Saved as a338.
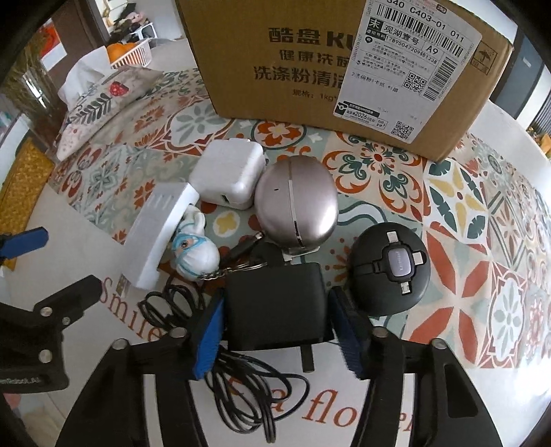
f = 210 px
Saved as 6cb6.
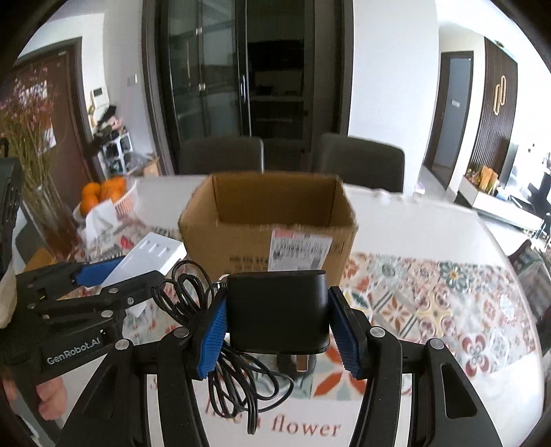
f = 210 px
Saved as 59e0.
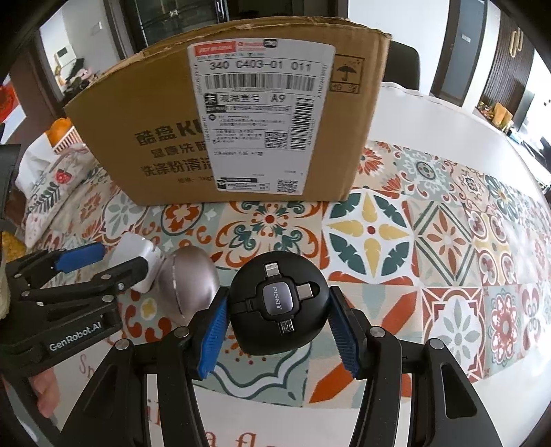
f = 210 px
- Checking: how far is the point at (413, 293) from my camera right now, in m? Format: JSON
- {"result_m": 0.146}
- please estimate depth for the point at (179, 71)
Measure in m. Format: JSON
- {"result_m": 0.080}
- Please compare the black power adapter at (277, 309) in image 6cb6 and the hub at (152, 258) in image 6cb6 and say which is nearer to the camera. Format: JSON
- {"result": "black power adapter"}
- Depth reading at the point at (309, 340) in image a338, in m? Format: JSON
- {"result_m": 0.092}
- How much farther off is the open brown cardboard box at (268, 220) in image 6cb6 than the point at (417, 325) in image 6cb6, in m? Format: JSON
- {"result_m": 0.134}
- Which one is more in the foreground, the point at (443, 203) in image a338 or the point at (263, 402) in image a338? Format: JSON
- {"result": "point at (263, 402) in image a338"}
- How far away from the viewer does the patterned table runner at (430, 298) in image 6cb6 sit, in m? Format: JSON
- {"result_m": 0.321}
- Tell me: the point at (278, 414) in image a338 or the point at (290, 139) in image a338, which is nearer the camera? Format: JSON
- {"result": "point at (278, 414) in image a338"}
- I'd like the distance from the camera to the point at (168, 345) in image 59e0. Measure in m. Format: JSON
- {"result_m": 0.063}
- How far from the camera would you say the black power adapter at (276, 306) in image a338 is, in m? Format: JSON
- {"result_m": 0.098}
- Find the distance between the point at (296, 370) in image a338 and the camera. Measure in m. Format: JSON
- {"result_m": 0.109}
